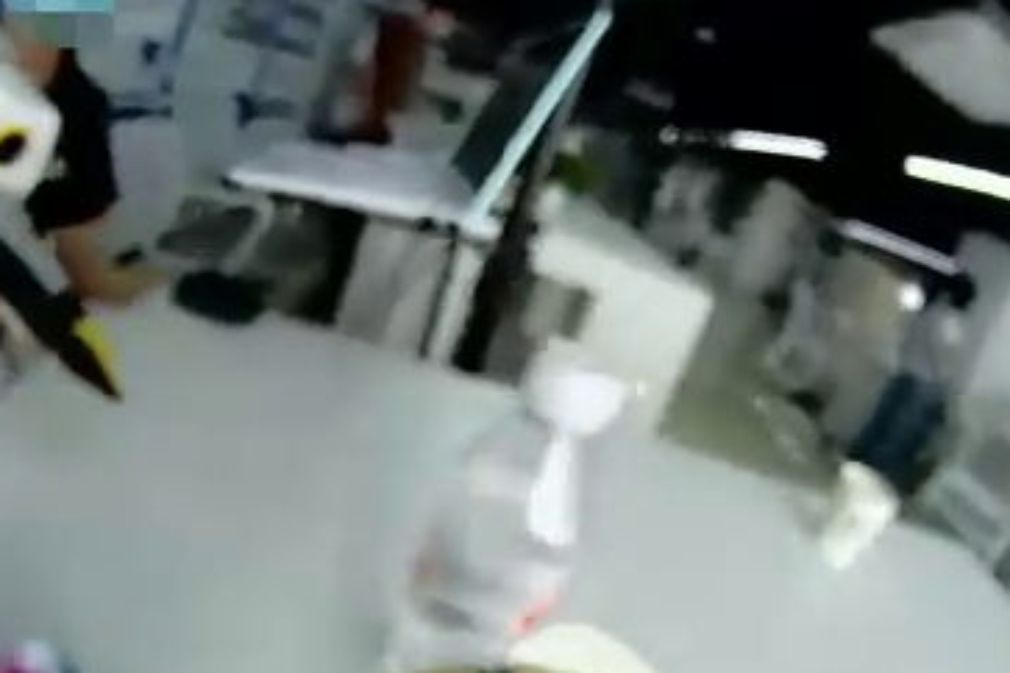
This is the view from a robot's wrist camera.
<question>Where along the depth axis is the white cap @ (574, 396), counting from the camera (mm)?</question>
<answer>Close to 185 mm.</answer>
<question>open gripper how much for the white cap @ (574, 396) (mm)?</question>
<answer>Looks like 21 mm.</answer>
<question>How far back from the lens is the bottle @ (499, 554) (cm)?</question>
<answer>Estimated at 19.7 cm.</answer>
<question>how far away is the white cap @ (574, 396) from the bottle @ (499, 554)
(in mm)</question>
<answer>Around 60 mm.</answer>
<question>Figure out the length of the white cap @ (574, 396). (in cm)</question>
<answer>close to 3.1 cm</answer>
